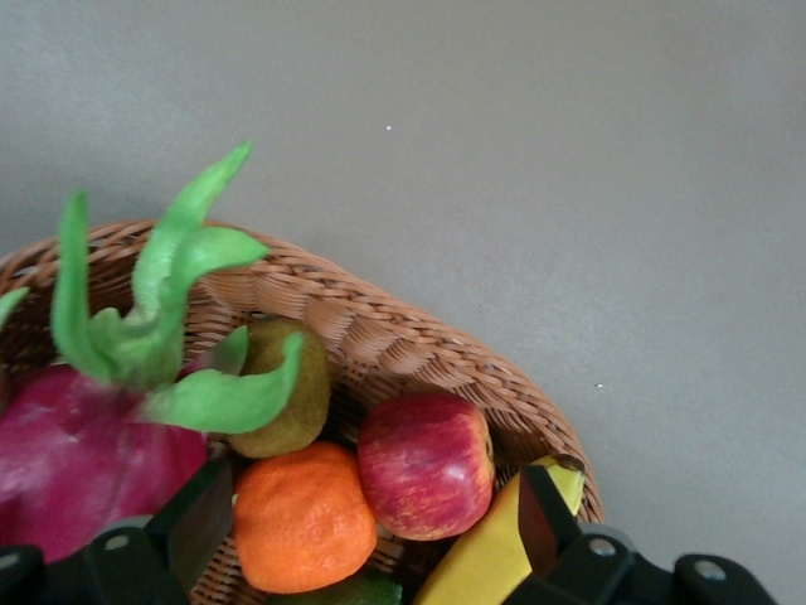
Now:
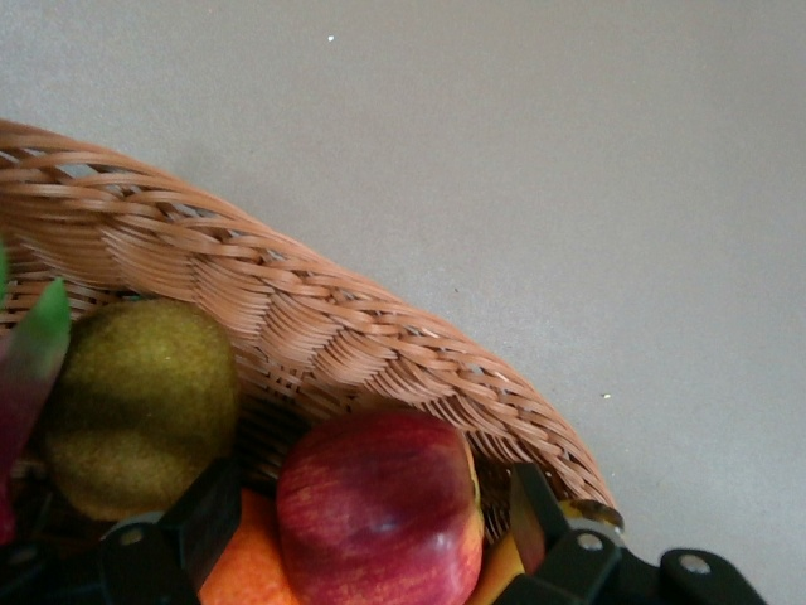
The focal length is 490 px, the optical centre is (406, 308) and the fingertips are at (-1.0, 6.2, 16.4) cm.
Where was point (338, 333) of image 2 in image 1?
[396, 341]
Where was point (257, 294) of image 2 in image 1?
[345, 316]
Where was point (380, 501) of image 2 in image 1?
[424, 448]
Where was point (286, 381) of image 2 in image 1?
[358, 371]
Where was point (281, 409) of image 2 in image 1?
[354, 390]
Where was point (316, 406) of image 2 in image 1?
[379, 389]
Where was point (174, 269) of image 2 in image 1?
[292, 300]
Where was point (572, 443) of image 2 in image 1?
[557, 417]
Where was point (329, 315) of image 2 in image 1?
[391, 331]
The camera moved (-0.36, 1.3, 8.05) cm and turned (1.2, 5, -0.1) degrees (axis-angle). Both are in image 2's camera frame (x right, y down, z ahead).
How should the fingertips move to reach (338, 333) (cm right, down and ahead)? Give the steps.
In image 1: (396, 341)
Lens distortion: small
Corrected for the turn = (396, 341) rotated by (-1.2, -5, 0.1) degrees = (353, 351)
Parallax in y = 351 - 333 = 18 px
Pixels from centre = 351 - 308 = 43 px
Depth = (focal length · move down - pixels from centre · move ahead) / parallax = (490 · 1.3 - 43 · 8.05) / 18 = (637 - 346.15) / 18 = 290.85 / 18 = 16.2 cm
Right of the camera = (x - centre x) · depth / focal length = (338 - 406) · 16.2 / 490 = -2.2 cm
Down from the camera = (y - centre y) · depth / focal length = (333 - 308) · 16.2 / 490 = 0.8 cm
Offset = (right, down, depth) - fingertips = (-2.2, 0.8, 16.2) - (-1.0, 6.2, 16.4) = (-1.2, -5.4, -0.2) cm
Between the fingers? no
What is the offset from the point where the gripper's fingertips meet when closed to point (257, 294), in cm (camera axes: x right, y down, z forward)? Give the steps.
In image 1: (345, 316)
Lens distortion: small
Corrected for the turn = (345, 316) rotated by (-1.2, -5, 0.1) degrees = (301, 326)
Parallax in x = 301 - 257 = 44 px
Pixels from centre = 301 - 406 = -105 px
Depth = (focal length · move right - pixels from centre · move ahead) / parallax = (490 · (-0.36) - (-105) · 8.05) / 44 = (-176.4 - (-845.25)) / 44 = 668.85 / 44 = 15.2 cm
Right of the camera = (x - centre x) · depth / focal length = (257 - 406) · 15.2 / 490 = -4.6 cm
Down from the camera = (y - centre y) · depth / focal length = (294 - 308) · 15.2 / 490 = -0.4 cm
Offset = (right, down, depth) - fingertips = (-4.6, -0.4, 15.2) - (-1.0, 6.2, 16.4) = (-3.6, -6.6, -1.2) cm
Between the fingers? no
